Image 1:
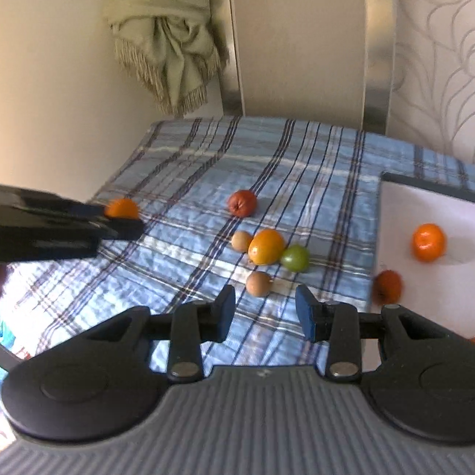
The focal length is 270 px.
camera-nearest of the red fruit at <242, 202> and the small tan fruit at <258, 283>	the small tan fruit
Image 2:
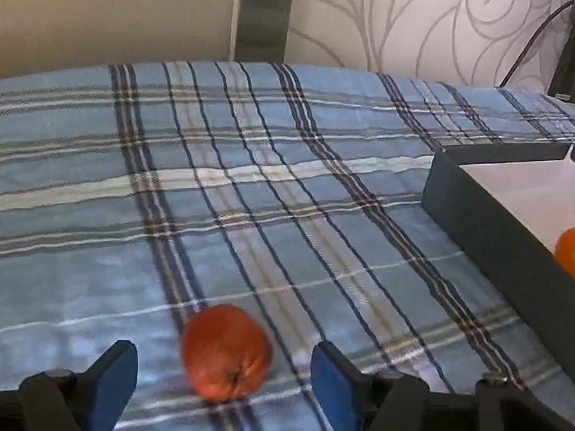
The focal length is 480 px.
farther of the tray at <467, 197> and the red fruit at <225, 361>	the tray
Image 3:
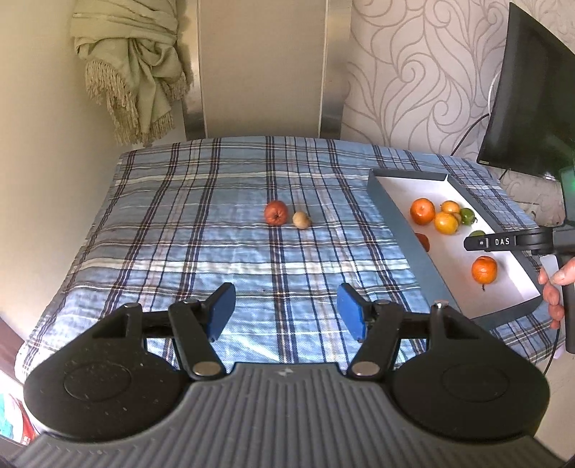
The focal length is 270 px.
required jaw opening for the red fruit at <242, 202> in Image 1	37 mm
